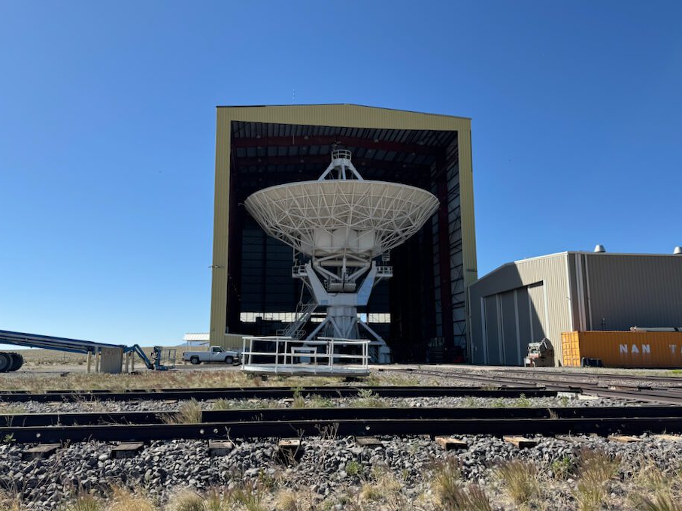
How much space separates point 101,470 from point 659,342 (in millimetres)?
33070

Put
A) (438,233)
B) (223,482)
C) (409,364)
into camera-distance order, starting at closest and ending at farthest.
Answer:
(223,482) < (409,364) < (438,233)

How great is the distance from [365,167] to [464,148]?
10.7 metres

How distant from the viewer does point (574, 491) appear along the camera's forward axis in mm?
4553

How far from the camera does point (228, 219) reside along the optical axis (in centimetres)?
4136

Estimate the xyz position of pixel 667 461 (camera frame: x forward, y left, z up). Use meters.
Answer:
(5.52, -3.25, -2.06)

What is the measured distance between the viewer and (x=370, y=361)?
4263 centimetres

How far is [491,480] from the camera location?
4948mm

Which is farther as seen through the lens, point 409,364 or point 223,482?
point 409,364

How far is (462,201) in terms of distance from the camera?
43.4m

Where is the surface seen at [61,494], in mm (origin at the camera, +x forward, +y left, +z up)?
(4708, 2413, -2058)

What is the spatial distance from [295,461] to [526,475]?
2.17 metres

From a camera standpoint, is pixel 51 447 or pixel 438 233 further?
pixel 438 233

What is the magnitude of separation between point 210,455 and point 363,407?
4.01 meters

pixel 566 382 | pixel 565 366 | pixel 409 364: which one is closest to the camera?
pixel 566 382

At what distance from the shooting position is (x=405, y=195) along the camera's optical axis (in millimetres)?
37341

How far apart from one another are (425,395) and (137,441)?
7315 millimetres

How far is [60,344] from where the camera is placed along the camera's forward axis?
25068mm

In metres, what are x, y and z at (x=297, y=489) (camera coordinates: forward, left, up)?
(4.76, 0.38, -2.03)

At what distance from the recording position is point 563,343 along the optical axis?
32.4 metres

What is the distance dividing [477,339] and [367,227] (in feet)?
39.3

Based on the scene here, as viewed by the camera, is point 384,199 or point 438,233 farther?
point 438,233

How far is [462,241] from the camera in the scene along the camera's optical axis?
43.2 meters
